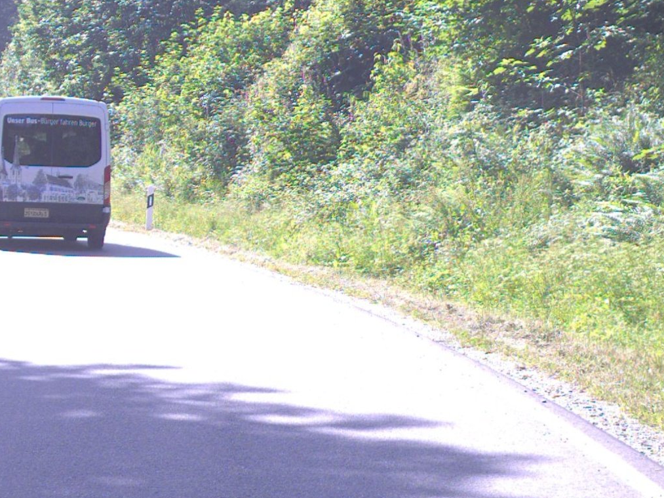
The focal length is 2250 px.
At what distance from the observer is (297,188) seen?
4860 centimetres

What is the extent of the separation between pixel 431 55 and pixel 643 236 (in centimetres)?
2223

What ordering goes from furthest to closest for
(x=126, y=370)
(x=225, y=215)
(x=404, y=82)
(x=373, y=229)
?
1. (x=225, y=215)
2. (x=404, y=82)
3. (x=373, y=229)
4. (x=126, y=370)

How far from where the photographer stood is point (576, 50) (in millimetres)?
37555

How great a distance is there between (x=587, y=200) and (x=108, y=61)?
48.5m

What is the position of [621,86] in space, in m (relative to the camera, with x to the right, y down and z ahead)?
(4.66, -2.60, 36.13)

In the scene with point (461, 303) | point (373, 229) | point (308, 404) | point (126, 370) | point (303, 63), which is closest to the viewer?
point (308, 404)

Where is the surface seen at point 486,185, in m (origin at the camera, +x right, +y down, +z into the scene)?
(2.11, -0.85, 30.62)

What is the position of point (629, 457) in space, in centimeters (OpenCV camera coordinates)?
(154, 107, 1169)

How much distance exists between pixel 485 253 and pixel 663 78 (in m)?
6.56

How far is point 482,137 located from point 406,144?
28.0 ft

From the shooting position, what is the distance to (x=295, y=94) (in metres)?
46.6

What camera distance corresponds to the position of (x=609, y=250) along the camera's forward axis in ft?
79.7

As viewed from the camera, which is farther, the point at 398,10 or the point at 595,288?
the point at 398,10

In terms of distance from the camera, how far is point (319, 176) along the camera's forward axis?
41.6 m

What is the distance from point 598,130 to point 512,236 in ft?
14.1

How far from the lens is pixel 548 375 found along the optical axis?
16.0 metres

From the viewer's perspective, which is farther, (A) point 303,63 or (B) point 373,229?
(A) point 303,63

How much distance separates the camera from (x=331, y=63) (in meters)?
51.4

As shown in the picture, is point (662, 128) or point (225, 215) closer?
point (662, 128)

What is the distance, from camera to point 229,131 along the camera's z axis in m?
53.6

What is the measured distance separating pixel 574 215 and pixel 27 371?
15.7m

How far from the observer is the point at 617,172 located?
29187 mm
